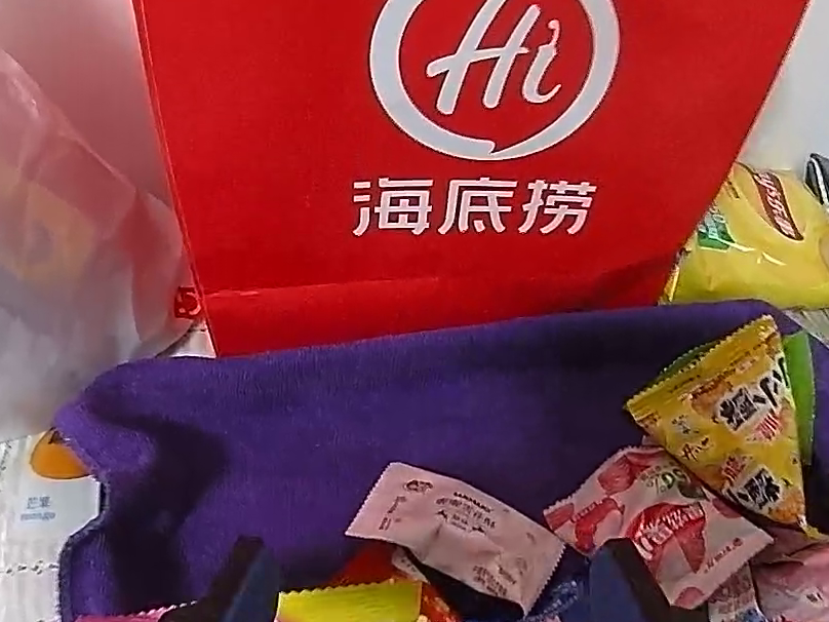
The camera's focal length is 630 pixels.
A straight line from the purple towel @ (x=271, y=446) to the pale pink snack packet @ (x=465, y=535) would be 4in long.
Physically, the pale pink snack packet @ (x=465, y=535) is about 3in in length.
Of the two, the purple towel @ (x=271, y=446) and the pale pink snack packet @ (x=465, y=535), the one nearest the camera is the pale pink snack packet.
